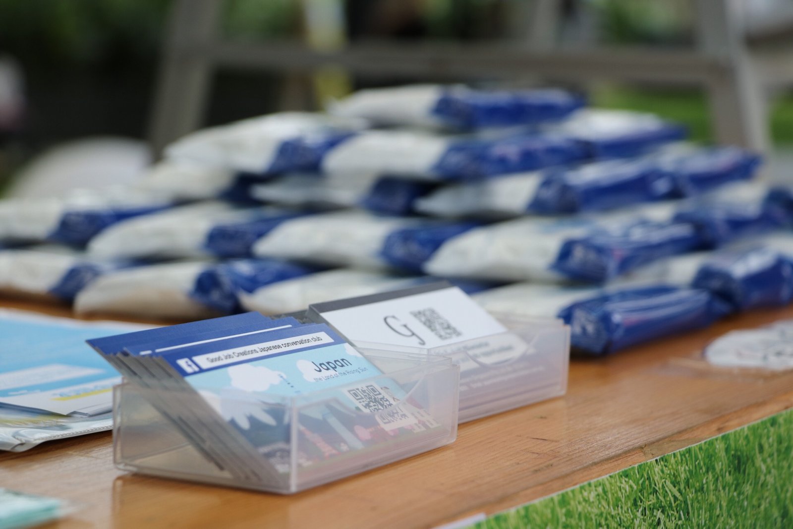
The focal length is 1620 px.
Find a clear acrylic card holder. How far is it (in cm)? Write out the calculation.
Location: (289, 428)
Endpoints: (113, 447), (456, 409)
Size in the image = √((456 − 113)² + (447 − 409)²) = 345 px
Actual size ≈ 9.7 cm
Distance from the camera = focal length × actual size ÷ size in the image = 1620 × 9.7 ÷ 345 = 45.5 cm
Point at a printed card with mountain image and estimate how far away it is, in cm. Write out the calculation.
Location: (297, 377)
Endpoints: (141, 358), (438, 424)
Size in the image = √((438 − 141)² + (424 − 358)²) = 304 px
Actual size ≈ 8.6 cm
Distance from the camera = focal length × actual size ÷ size in the image = 1620 × 8.6 ÷ 304 = 45.8 cm
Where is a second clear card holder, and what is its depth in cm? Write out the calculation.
Location: (506, 366)
Endpoints: (357, 345), (568, 359)
Size in the image = √((568 − 357)² + (359 − 345)²) = 211 px
Actual size ≈ 7.1 cm
Distance from the camera = focal length × actual size ÷ size in the image = 1620 × 7.1 ÷ 211 = 54.5 cm
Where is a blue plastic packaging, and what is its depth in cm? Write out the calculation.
Location: (448, 154)
Endpoints: (324, 158), (584, 151)
Size in the image = √((584 − 324)² + (158 − 151)²) = 260 px
Actual size ≈ 11.9 cm
Distance from the camera = focal length × actual size ÷ size in the image = 1620 × 11.9 ÷ 260 = 74.1 cm
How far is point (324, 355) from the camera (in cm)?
47.5
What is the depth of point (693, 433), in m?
0.520
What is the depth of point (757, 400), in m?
0.554
